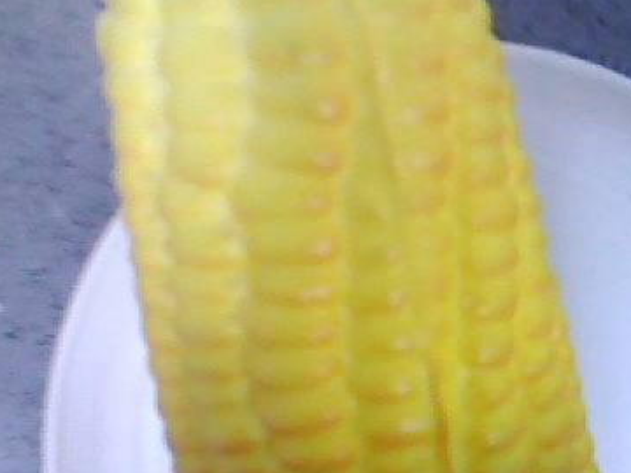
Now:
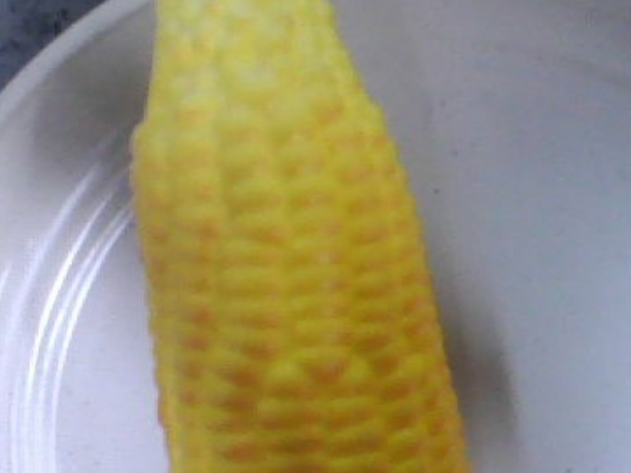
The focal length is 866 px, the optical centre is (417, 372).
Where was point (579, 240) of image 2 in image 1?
[566, 263]
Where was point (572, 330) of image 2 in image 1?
hidden
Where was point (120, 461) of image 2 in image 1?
hidden
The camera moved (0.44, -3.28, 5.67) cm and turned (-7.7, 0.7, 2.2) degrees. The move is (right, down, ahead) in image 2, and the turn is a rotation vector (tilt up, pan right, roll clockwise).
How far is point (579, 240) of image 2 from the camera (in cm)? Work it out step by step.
Match in image 1: (566, 263)
Lens distortion: small
Without the rotation = (566, 263) rotated by (7.7, -0.7, -2.2) degrees = (552, 137)
Parallax in y = 137 - 240 = -103 px
Pixels from centre = 137 - 372 = -235 px
Depth = (focal length * move down - pixels from centre * move ahead) / parallax = (866 * (-3.28) - (-235) * 5.67) / (-103) = (-2840.48 - (-1332.45)) / (-103) = -1508.03 / (-103) = 14.6 cm
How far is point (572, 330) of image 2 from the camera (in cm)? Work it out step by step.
Match in image 1: hidden, so can't triangulate
Depth by eye: about 14.8 cm
